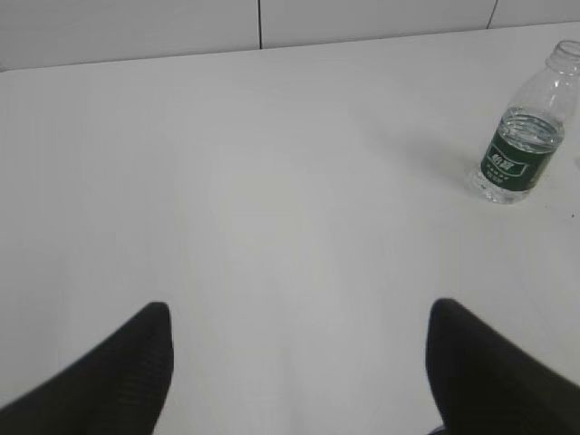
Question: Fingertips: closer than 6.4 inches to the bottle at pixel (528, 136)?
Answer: no

